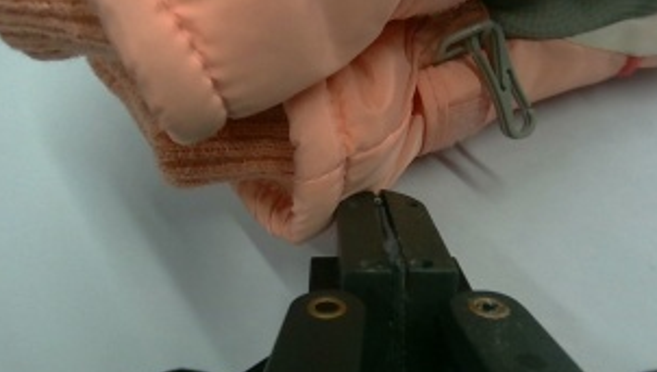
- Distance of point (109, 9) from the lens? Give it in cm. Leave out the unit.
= 6.9
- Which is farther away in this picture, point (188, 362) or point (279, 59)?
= point (188, 362)
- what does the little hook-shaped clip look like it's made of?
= plastic or metal, hard to tell
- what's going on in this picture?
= a black gripper with its jaws closed is right up against a puffy, peach-pink padded item with ribbed knit trim, on a pale surface.
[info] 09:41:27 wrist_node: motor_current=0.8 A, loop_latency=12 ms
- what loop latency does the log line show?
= the loop latency is 12 ms.
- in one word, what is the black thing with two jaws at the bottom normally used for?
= gripping
